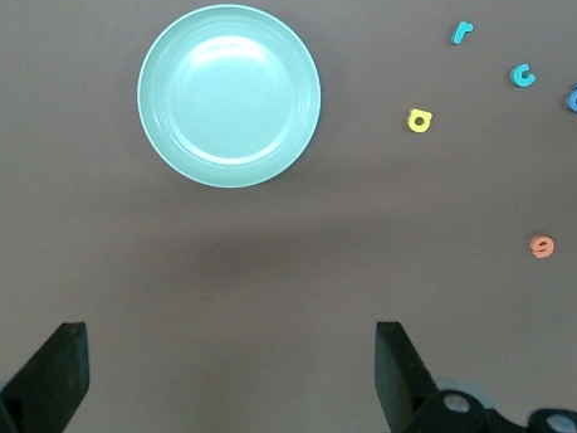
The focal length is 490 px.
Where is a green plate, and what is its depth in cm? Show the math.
Position in the image: (228, 86)
Opposite edges: (137, 96), (319, 96)
Size in pixels = 319 − 137 = 182 px
Physical size ≈ 19.7 cm
Depth = focal length × physical size / size in pixels = 490 × 19.7 / 182 = 53.0 cm
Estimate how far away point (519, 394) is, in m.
0.616
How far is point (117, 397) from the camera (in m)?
0.604
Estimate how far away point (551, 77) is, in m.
0.557
